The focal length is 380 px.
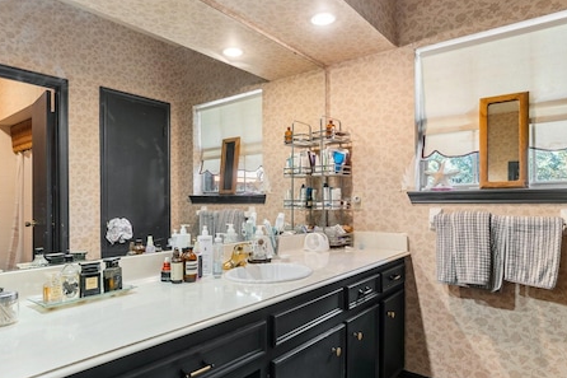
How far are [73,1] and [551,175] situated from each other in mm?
2397

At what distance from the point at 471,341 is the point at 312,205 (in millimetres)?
1254

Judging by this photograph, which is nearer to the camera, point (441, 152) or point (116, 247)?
point (116, 247)

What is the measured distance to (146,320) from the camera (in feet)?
3.49

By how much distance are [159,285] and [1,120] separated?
0.78 metres

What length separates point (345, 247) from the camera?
2.64 metres

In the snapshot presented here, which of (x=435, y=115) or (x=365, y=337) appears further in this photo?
(x=435, y=115)

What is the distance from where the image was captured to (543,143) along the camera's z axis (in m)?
2.16

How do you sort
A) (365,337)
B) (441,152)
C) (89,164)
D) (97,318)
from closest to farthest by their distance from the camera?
(97,318), (89,164), (365,337), (441,152)

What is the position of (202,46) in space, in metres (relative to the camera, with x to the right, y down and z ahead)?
(-0.40, -0.70, 1.91)

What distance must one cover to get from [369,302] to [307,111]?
1337 millimetres

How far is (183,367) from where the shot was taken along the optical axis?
1.02 m

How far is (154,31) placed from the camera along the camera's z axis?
1699mm

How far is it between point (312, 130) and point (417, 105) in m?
0.68

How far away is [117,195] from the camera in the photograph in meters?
1.42

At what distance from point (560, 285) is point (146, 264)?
208 cm

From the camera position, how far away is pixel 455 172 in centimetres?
241

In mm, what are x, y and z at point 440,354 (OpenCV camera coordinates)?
(965, 1029, 2397)

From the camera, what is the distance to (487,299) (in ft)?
7.43

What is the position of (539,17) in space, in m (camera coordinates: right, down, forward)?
(1.32, -0.88, 2.16)

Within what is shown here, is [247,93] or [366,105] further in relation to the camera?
[366,105]

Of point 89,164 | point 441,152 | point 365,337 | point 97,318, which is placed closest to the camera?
point 97,318

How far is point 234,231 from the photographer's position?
2.00 meters
